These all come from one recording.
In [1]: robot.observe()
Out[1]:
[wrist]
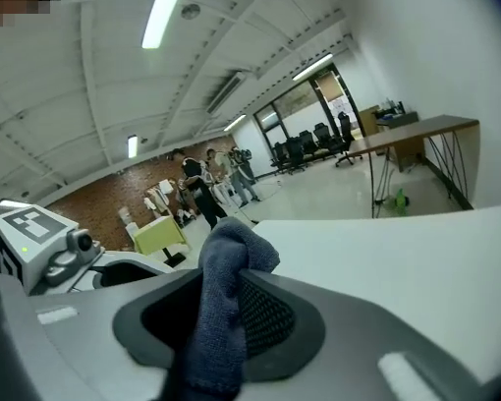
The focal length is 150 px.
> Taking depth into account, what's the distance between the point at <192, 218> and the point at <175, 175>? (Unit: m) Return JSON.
{"answer_m": 1.57}
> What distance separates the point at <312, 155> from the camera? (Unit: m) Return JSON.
{"answer_m": 4.67}
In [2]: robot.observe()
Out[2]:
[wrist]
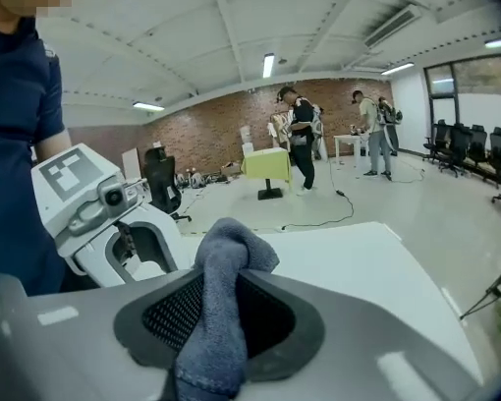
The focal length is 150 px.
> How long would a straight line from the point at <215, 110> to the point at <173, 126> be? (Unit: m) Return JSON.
{"answer_m": 1.58}
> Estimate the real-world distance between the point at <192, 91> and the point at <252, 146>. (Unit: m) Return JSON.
{"answer_m": 2.45}
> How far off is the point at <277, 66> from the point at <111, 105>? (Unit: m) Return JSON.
{"answer_m": 4.53}
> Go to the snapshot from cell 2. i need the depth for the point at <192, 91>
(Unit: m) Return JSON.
{"answer_m": 3.56}
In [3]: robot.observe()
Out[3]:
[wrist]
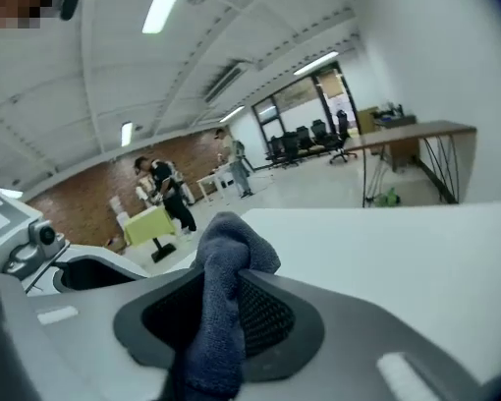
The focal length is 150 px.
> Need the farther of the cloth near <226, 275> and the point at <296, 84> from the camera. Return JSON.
{"answer": "point at <296, 84>"}
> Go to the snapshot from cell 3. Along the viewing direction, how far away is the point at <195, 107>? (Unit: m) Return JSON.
{"answer_m": 3.88}
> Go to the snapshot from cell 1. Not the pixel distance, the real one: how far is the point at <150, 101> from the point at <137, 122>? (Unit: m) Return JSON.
{"answer_m": 0.62}
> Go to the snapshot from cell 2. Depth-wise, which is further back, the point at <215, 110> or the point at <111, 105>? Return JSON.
{"answer": "point at <215, 110>"}
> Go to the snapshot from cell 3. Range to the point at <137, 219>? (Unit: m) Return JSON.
{"answer_m": 1.62}
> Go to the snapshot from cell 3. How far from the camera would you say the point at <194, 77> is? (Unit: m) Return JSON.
{"answer_m": 2.47}
